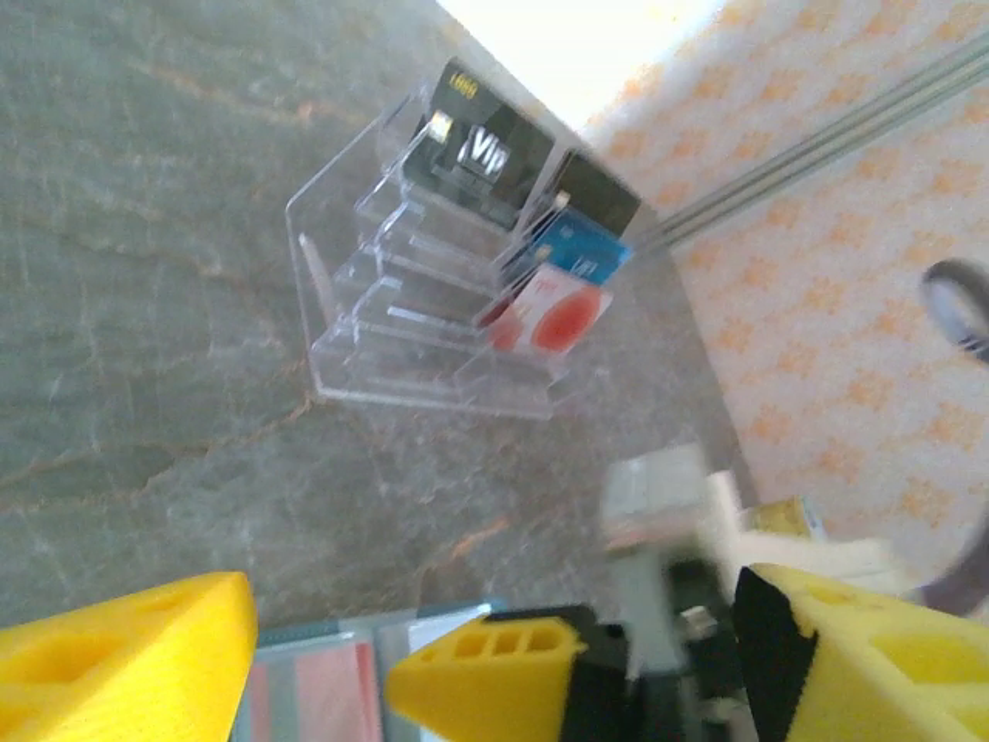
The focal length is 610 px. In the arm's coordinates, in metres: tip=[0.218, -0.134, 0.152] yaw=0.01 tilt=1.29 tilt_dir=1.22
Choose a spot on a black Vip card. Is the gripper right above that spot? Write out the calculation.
Black Vip card: pixel (482, 153)
Spot straight below the gripper: (99, 704)
Error right in the picture ≈ 0.049 m
Error up in the picture ≈ 0.231 m
Picture right, in the arm's axes = (cos(yaw), sin(yaw)) = (cos(0.01), sin(0.01)) = (1.000, 0.010)
Picture up, in the arm's axes = (-sin(yaw), cos(yaw)) = (-0.010, 1.000)
Move = error right × picture right + error up × picture up = 0.049 × (1.000, 0.010) + 0.231 × (-0.010, 1.000) = (0.047, 0.231) m
Goal = tip + move = (0.218, -0.134) + (0.047, 0.231) = (0.265, 0.097) m
Distance to move = √(0.047² + 0.231²) = 0.236 m
Lined up (within 0.02 m)? 0.236 ≥ 0.02, so no
